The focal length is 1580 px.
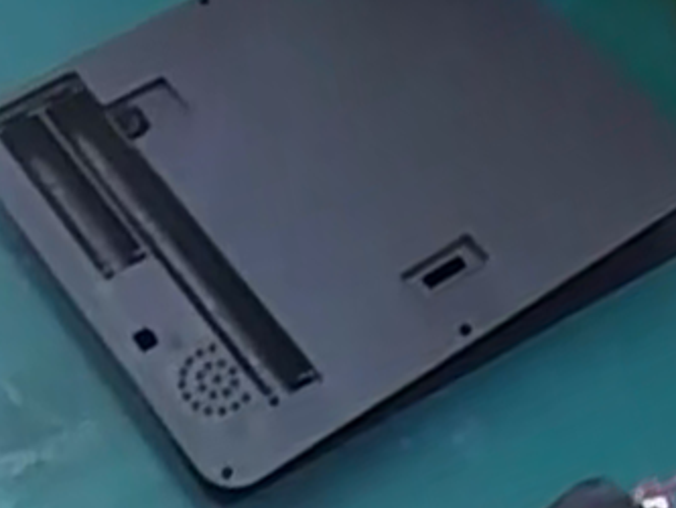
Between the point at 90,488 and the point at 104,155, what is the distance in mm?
78

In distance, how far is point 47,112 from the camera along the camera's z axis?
1.179 feet

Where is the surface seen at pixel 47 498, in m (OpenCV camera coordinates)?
(-0.060, 0.051, 0.330)

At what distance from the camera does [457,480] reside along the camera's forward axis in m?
0.337

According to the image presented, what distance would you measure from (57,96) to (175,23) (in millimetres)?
33

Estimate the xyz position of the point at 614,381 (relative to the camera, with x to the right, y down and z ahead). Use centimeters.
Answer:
(6.1, 2.8, 35.0)

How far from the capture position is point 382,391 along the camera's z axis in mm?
322

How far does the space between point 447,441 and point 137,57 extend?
11.3 cm

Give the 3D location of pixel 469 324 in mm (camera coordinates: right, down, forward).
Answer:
(27, 15, 330)

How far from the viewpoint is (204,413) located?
31.9 cm

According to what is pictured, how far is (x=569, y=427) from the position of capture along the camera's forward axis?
344mm

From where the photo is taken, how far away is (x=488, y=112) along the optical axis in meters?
0.364

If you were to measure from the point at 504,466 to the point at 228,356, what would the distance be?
6.4cm

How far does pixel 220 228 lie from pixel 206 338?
0.028 meters

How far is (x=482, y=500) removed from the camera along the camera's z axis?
33.4 cm

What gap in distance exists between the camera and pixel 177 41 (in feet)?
1.205

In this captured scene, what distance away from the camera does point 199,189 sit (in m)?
0.347

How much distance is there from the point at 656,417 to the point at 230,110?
0.116 metres
